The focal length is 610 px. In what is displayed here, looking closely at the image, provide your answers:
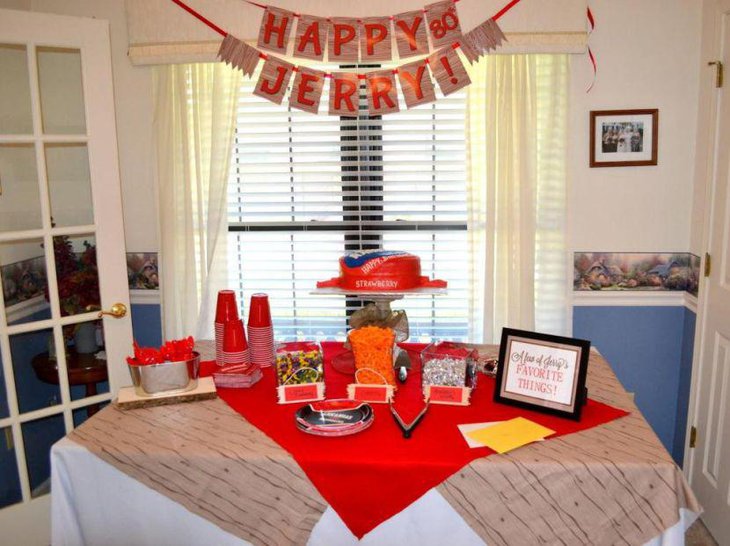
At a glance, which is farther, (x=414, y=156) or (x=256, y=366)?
(x=414, y=156)

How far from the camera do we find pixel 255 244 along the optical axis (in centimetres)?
333

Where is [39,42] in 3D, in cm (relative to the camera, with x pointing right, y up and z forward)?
(-128, 91, 241)

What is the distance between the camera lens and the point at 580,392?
1687 millimetres

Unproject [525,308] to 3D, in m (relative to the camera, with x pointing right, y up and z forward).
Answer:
(0.78, -0.17, 2.97)

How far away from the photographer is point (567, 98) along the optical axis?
2.89 meters

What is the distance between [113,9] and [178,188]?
951mm

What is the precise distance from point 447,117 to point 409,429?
6.41 feet

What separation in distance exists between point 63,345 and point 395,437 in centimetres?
166

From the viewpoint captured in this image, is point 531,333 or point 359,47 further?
point 359,47

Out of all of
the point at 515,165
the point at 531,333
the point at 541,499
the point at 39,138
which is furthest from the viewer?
the point at 515,165

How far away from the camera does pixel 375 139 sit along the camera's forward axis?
10.5ft

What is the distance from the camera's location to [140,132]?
3176 millimetres

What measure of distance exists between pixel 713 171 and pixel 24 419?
3.06m

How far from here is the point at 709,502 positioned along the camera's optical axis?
2582mm

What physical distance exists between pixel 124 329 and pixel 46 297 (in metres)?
0.33

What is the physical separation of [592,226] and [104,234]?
226cm

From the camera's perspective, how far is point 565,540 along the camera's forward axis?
4.80 feet

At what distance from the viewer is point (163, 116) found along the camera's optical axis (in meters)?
3.06

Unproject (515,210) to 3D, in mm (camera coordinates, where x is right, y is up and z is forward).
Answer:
(724, 300, 2941)

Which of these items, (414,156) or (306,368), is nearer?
(306,368)

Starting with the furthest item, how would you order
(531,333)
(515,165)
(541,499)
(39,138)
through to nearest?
(515,165) > (39,138) > (531,333) > (541,499)

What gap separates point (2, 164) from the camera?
2416 mm
